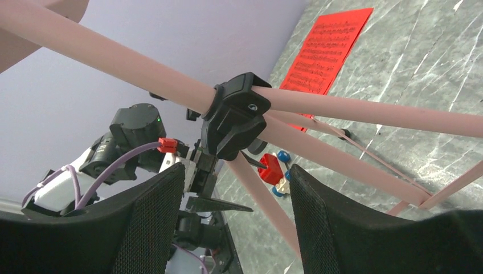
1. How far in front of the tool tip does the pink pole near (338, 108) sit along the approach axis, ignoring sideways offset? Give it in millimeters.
29 mm.
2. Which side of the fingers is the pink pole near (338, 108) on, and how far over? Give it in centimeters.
6.2 cm right.
